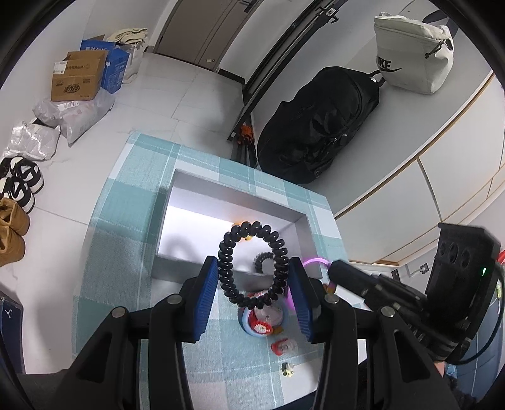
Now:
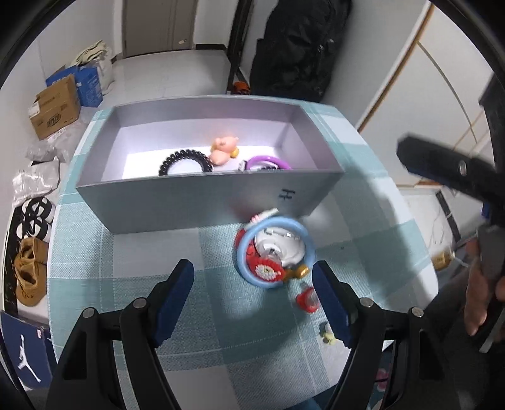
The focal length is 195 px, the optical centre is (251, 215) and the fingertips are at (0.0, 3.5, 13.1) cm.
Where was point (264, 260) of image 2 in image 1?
[261, 321]
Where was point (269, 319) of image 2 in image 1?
[254, 357]
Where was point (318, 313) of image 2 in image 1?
[282, 356]
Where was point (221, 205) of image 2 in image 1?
[238, 283]
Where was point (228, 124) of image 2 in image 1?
[252, 213]
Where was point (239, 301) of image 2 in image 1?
[238, 343]
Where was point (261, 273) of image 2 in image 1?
[257, 329]
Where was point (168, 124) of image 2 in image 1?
[208, 198]
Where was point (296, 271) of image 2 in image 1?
[276, 330]
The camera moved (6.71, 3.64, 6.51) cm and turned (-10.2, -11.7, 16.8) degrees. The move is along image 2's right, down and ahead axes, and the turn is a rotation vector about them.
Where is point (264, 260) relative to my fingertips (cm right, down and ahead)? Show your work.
Match in image 1: (261, 321)
Lens distortion: too large to triangulate
Depth by eye ≈ 11.9 cm
Right of the camera = (x − centre x) × depth / focal length = (264 − 251) × 11.9 / 195 = 0.8 cm
Down from the camera = (y − centre y) × depth / focal length = (260 − 215) × 11.9 / 195 = 2.7 cm
Offset = (right, down, depth) − fingertips = (0.8, 2.7, 11.9) − (0.0, 3.5, 13.1) = (0.8, -0.8, -1.2) cm
Between the fingers? yes
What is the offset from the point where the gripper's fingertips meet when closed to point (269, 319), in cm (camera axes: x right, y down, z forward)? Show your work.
Match in image 1: (254, 357)
Lens distortion: too large to triangulate
Depth by eye ≈ 12.4 cm
Right of the camera ≈ 1.2 cm
Down from the camera ≈ 7.5 cm
Offset = (right, down, depth) − fingertips = (1.2, 7.5, 12.4) − (0.0, 3.5, 13.1) = (1.2, 4.0, -0.7) cm
Between the fingers? no
